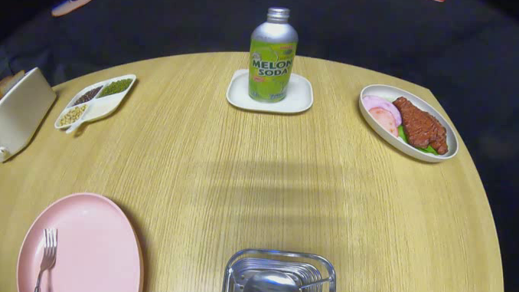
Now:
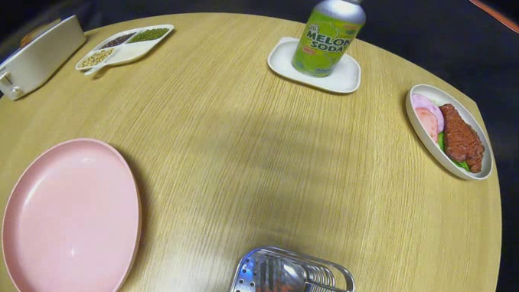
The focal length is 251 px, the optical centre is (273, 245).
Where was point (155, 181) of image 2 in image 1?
[149, 223]
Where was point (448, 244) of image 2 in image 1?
[436, 228]
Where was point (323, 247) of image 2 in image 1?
[312, 254]
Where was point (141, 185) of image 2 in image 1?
[138, 228]
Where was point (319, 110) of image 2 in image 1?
[280, 133]
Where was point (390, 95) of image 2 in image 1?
[344, 103]
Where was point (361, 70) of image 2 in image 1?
[312, 86]
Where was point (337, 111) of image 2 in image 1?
[298, 129]
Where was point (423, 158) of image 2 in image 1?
[388, 152]
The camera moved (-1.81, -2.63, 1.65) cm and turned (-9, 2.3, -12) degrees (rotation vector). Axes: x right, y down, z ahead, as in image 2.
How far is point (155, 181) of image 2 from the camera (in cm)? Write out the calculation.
Match in image 1: (149, 223)
Lens distortion: too large to triangulate
Estimated depth ≈ 23.4 cm
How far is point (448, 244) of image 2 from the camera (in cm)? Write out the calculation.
Match in image 1: (436, 228)
Lens distortion: too large to triangulate
Estimated depth ≈ 28.3 cm
